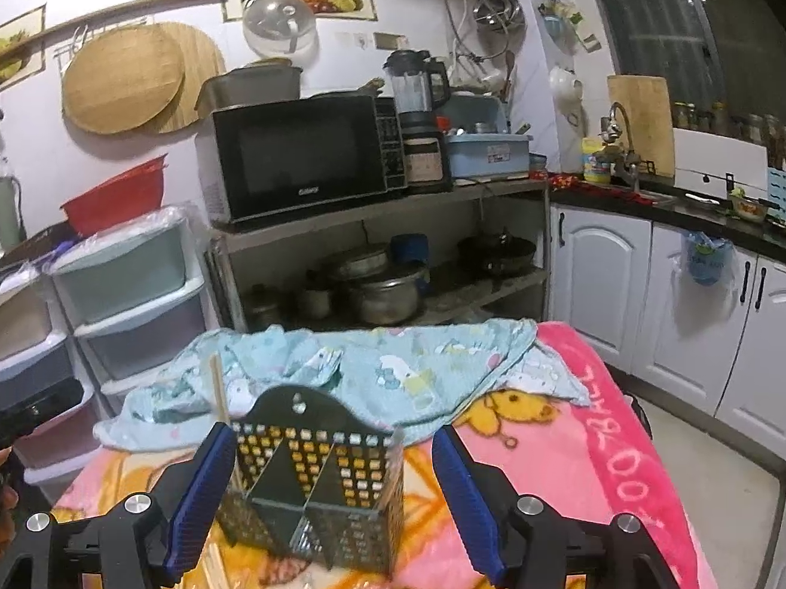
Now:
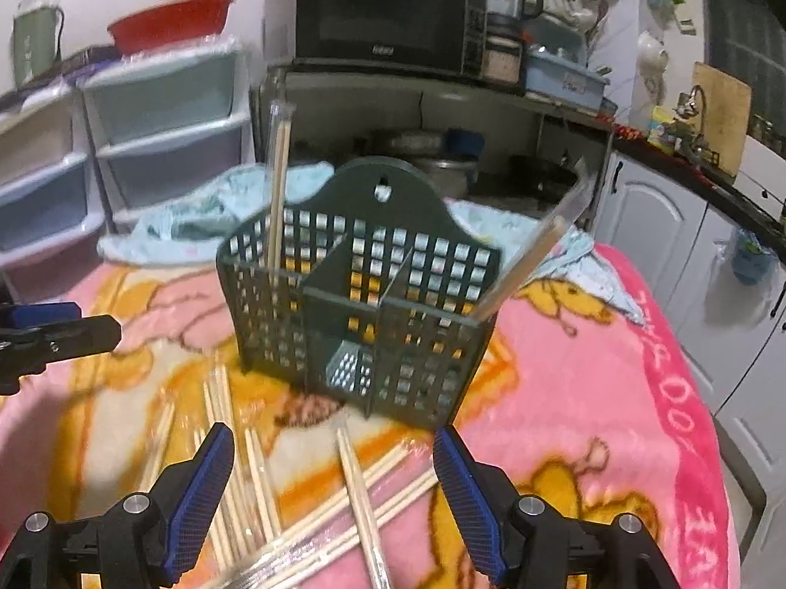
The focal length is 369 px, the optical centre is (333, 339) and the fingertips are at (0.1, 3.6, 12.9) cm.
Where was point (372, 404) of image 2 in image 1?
[330, 560]
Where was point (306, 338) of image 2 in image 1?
[267, 525]
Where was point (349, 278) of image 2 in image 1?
[295, 467]
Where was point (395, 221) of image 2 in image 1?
[315, 426]
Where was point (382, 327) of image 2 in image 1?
[313, 522]
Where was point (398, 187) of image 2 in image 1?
[310, 401]
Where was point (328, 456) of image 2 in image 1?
out of view
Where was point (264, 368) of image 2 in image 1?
[245, 542]
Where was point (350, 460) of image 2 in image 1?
out of view
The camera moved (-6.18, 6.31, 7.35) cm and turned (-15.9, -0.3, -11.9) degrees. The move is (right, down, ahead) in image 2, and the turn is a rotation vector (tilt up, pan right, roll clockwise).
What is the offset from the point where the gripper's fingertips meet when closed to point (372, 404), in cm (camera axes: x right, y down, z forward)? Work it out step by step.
Match in image 1: (330, 560)
Lens distortion: too large to triangulate
Estimated depth ≈ 25.9 cm
Right of the camera = (x - centre x) * depth / focal length = (372 - 333) * 25.9 / 369 = 2.7 cm
Down from the camera = (y - centre y) * depth / focal length = (404 - 339) * 25.9 / 369 = 4.6 cm
From the fingertips = (right, down, depth) - fingertips = (2.7, 4.6, 25.9) - (0.1, 3.6, 12.9) = (2.6, 1.0, 13.0) cm
Between the fingers? no
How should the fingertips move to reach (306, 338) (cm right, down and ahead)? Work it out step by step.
Match in image 1: (267, 525)
Lens distortion: too large to triangulate
Estimated depth ≈ 24.4 cm
Right of the camera = (x - centre x) * depth / focal length = (306 - 333) * 24.4 / 369 = -1.8 cm
Down from the camera = (y - centre y) * depth / focal length = (338 - 339) * 24.4 / 369 = -0.1 cm
From the fingertips = (right, down, depth) - fingertips = (-1.8, -0.1, 24.4) - (0.1, 3.6, 12.9) = (-1.9, -3.7, 11.5) cm
Between the fingers? no
